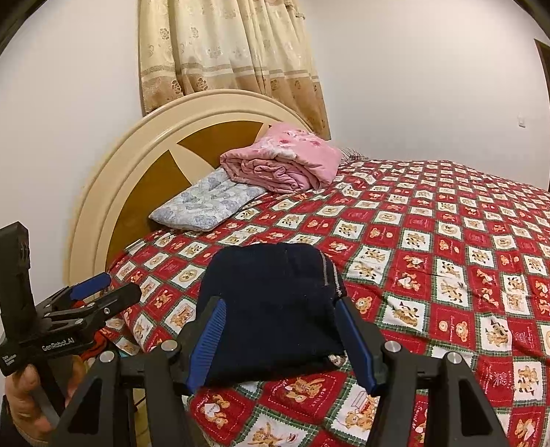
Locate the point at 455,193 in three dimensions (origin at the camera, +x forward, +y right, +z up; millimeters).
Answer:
(695, 729, 140)

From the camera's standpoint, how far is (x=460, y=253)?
15.75 inches

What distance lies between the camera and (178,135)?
0.877 metres

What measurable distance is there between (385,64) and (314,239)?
199.8 centimetres

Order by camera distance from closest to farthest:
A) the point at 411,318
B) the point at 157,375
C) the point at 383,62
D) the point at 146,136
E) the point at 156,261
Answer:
1. the point at 157,375
2. the point at 411,318
3. the point at 156,261
4. the point at 146,136
5. the point at 383,62

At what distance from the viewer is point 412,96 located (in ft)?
4.991

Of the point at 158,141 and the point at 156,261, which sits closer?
the point at 156,261

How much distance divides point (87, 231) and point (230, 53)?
1.168 m

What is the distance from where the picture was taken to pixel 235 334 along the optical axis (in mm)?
283

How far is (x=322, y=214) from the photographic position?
27.36 inches

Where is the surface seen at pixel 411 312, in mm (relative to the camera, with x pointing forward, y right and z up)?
(302, 226, -142)

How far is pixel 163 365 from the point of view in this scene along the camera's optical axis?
0.066 meters

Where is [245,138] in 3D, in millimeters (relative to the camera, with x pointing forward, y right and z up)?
(1166, -160, 467)

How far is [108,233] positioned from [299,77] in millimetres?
1580

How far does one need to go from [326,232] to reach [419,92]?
1.900 meters

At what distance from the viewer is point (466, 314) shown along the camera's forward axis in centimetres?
25.8

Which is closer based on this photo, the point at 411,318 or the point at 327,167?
the point at 411,318

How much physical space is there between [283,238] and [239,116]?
0.820 m

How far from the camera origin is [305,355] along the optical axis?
0.806ft

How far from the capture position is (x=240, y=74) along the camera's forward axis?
3.682 feet

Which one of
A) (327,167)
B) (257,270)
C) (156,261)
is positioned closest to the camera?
(257,270)

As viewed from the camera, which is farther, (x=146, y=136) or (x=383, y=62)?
(x=383, y=62)

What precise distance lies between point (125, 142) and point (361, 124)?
192.5 centimetres
